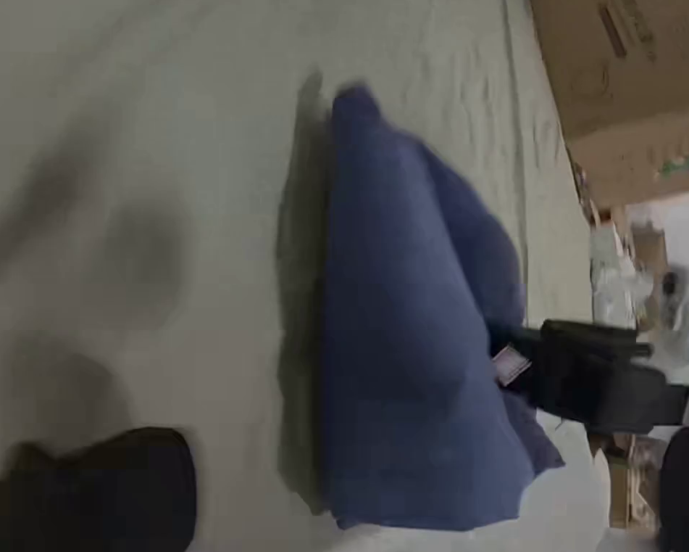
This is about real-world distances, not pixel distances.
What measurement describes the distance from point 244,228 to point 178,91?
0.192ft

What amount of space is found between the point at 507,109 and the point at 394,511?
479mm

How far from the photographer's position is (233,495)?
0.134 metres

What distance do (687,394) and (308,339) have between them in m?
0.196

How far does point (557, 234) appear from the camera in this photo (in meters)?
0.572

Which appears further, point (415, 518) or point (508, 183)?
point (508, 183)

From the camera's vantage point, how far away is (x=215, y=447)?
13.3 cm

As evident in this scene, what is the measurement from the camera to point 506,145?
0.431 meters

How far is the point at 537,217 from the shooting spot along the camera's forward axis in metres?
0.488

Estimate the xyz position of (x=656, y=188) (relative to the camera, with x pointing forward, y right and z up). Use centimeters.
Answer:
(100.4, 96.1, 26.0)

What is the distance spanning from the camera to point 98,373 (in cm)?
10.8

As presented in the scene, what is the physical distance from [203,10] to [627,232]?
177.5 centimetres

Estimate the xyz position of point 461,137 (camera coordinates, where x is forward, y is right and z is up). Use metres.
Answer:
(0.332, 0.099, 0.120)

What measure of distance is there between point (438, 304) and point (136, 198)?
11.2cm

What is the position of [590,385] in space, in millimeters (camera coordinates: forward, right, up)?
(181, 122, -59)

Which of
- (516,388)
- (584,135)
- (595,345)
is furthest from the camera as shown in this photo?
(584,135)

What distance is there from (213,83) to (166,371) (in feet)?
0.359

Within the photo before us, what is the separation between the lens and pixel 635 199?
3.578ft

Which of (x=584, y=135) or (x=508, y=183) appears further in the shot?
(x=584, y=135)

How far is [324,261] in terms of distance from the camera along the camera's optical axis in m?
0.188

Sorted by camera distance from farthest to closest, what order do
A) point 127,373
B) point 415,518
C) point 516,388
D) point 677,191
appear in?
point 677,191
point 516,388
point 415,518
point 127,373

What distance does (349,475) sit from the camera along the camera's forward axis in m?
0.151

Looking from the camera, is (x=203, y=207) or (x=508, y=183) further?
(x=508, y=183)
